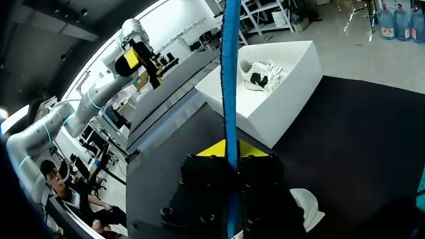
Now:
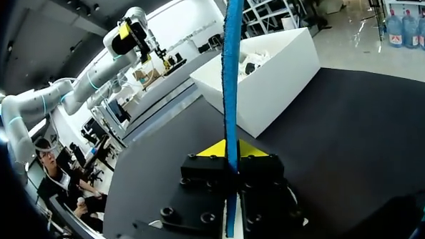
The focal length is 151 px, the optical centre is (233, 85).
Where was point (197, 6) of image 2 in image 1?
[186, 4]
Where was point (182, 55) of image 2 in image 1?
[174, 54]
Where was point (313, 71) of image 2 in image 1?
[317, 80]
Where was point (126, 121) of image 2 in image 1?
[124, 127]
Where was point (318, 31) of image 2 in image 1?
[309, 24]
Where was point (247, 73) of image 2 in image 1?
[253, 82]
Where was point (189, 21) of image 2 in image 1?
[179, 20]
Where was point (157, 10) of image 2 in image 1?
[146, 10]
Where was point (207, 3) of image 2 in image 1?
[196, 0]
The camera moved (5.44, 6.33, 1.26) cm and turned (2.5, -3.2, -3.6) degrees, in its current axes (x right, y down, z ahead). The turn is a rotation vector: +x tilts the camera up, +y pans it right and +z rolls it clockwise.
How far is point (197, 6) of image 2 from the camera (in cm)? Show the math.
Same point in image 1: (186, 4)
Lens distortion: too large to triangulate
Estimated depth: about 433.3 cm
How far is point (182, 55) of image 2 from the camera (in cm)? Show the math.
Same point in image 1: (174, 54)
Lens distortion: small
With the camera's turn undone = (174, 54) rotated by (-2.5, 3.2, 3.6) degrees = (186, 58)
Disparity in x = 186 - 182 = 4 px, too small to triangulate
Estimated depth: about 395.6 cm
